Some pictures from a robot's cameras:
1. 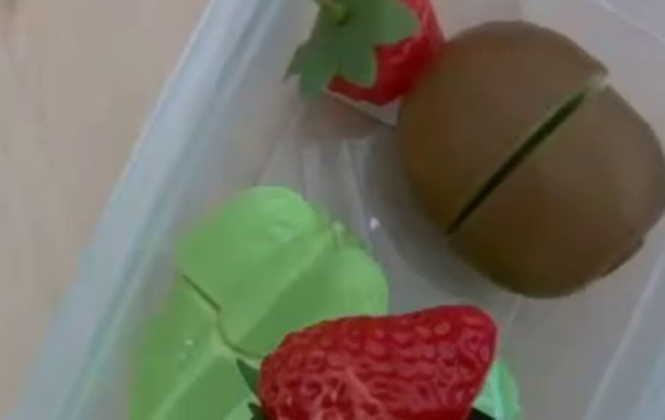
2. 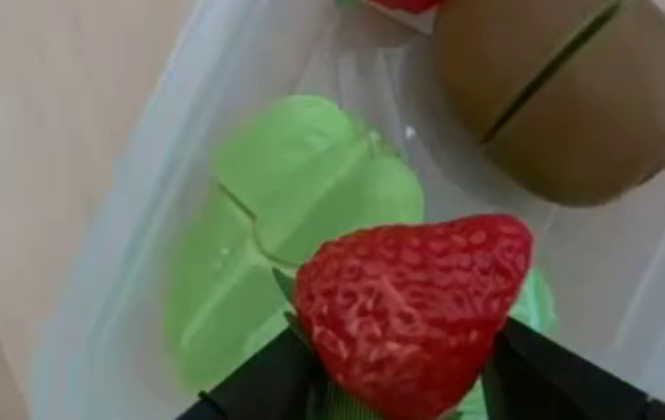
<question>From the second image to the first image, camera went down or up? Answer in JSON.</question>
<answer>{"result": "up"}</answer>
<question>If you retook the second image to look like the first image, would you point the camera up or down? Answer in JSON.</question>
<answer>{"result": "up"}</answer>
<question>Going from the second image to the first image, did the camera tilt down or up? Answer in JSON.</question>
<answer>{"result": "up"}</answer>
